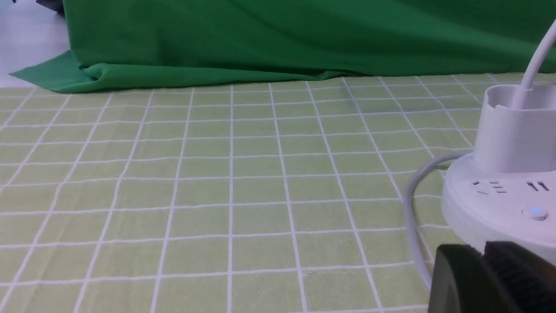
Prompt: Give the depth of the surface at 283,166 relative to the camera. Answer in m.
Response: Roughly 0.465 metres.

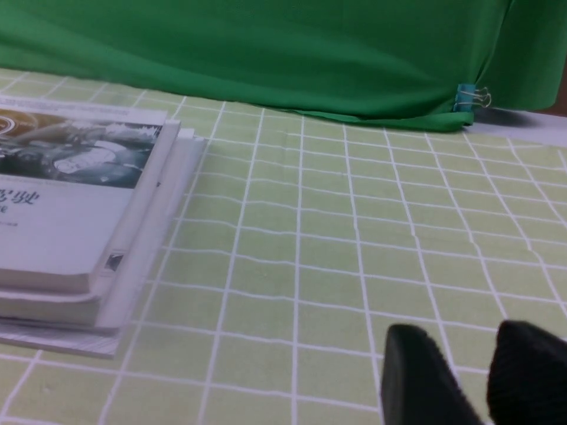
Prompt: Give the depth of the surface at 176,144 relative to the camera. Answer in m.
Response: Roughly 0.499 metres.

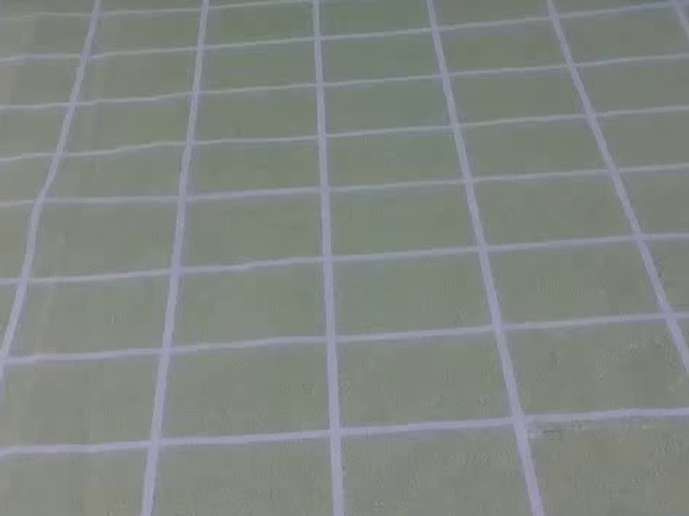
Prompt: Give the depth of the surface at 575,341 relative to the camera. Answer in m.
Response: Roughly 0.370 metres.

